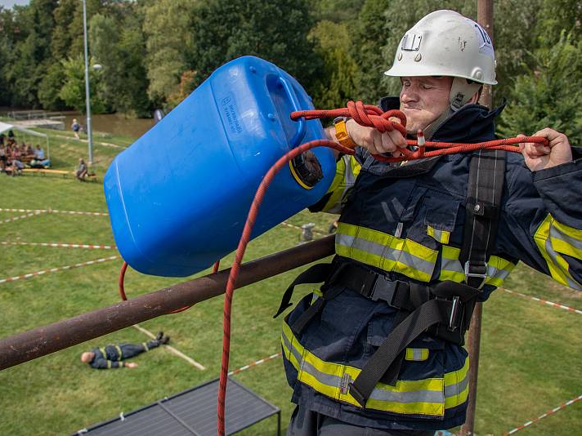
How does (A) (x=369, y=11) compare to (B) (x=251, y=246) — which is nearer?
(B) (x=251, y=246)

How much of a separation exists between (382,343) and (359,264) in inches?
13.2

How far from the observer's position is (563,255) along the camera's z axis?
6.28ft

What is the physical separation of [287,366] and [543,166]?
1231 mm

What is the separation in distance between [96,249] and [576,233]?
38.2ft

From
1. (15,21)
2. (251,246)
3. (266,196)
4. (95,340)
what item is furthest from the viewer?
(15,21)

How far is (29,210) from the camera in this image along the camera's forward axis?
15.8m

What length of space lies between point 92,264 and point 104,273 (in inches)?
25.5

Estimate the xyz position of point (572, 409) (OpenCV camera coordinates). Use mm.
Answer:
(3096, 2107, 6435)

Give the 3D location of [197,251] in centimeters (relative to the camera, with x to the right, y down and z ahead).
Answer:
(-33, 12, 210)

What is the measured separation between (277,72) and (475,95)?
93 centimetres

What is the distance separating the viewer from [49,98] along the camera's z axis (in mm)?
58263

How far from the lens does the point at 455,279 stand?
7.07 ft

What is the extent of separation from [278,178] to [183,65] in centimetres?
3756

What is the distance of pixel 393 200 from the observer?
2234 mm

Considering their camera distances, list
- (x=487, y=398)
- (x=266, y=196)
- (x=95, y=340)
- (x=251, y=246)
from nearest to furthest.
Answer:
(x=266, y=196)
(x=487, y=398)
(x=95, y=340)
(x=251, y=246)

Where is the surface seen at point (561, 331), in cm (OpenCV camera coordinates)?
(384, 160, 829)

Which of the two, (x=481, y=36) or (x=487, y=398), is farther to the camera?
(x=487, y=398)

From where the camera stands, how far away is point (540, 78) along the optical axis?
1725 centimetres

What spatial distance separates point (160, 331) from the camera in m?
8.40

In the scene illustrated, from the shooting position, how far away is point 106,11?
64.1 m

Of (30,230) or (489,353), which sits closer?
(489,353)

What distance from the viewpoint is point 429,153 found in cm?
201
